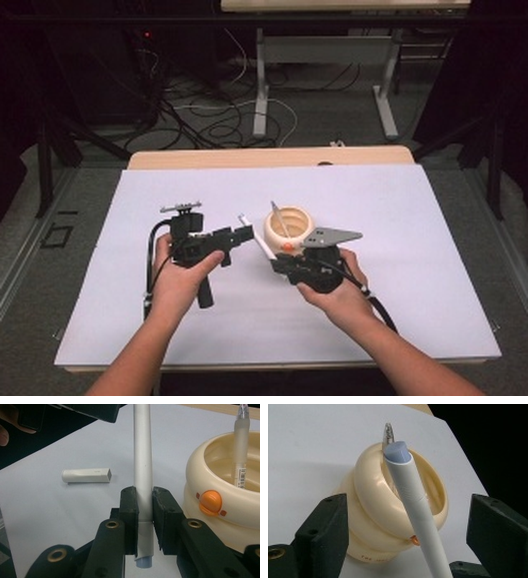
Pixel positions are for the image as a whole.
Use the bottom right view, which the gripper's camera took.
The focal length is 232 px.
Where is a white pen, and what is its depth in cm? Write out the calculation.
Pixel: (417, 514)
Opposite edges: (409, 521), (431, 513)
Size in the image = √((431 − 409)² + (521 − 513)²) = 23 px
Physical size ≈ 1.2 cm
Depth = focal length × physical size ÷ size in the image = 232 × 1.2 ÷ 23 = 12.1 cm
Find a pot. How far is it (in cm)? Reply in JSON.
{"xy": [380, 520], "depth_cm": 19.1}
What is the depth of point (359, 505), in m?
0.200
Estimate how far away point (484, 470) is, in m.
0.755
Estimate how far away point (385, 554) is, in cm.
23.2
